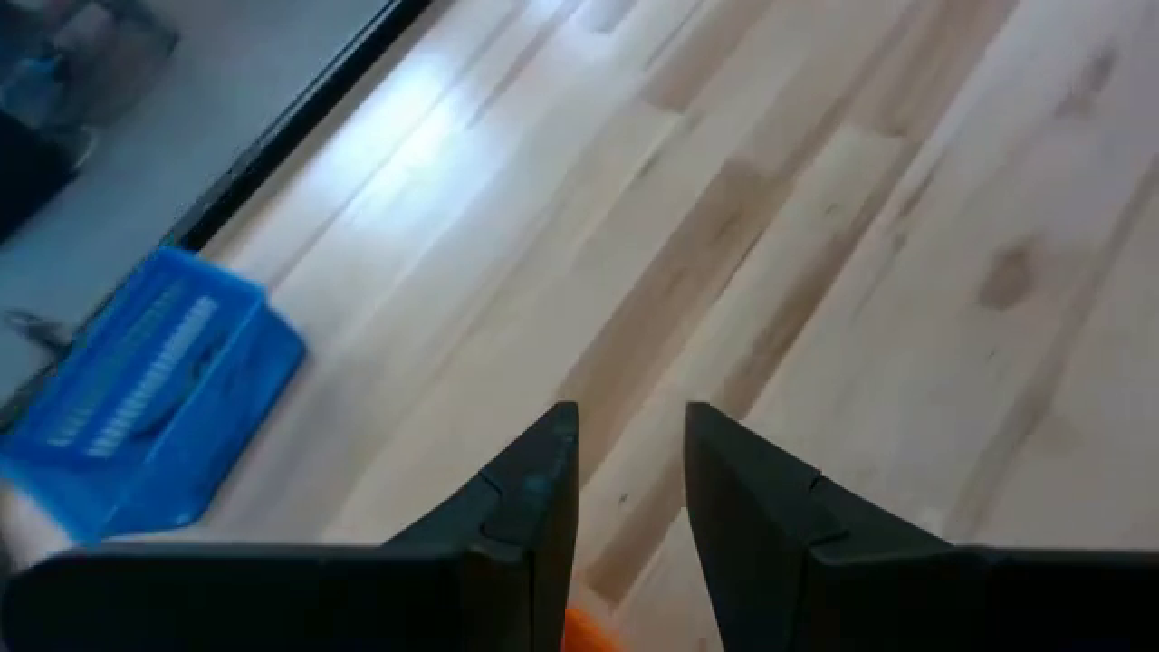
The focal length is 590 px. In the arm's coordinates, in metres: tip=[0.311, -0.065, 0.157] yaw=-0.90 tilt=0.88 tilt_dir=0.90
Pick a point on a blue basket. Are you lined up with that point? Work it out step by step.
Blue basket: at (122, 446)
Going straight down, the gripper lands at: (714, 556)
Error right in the picture ≈ -0.366 m
Error up in the picture ≈ 0.078 m
Picture right, in the arm's axes = (cos(yaw), sin(yaw)) = (cos(-0.90), sin(-0.90)) = (0.622, -0.783)
Picture up, in the arm's axes = (-sin(yaw), cos(yaw)) = (0.783, 0.622)
Move = error right * picture right + error up * picture up = -0.366 * (0.622, -0.783) + 0.078 * (0.783, 0.622) = (-0.167, 0.335) m
Target = tip + move = (0.311, -0.065) + (-0.167, 0.335) = (0.144, 0.270) m
Distance to move = sqrt((-0.167)^2 + 0.335^2) = 0.374 m
Lined up (within 0.02 m)? 0.374 >= 0.02, so no
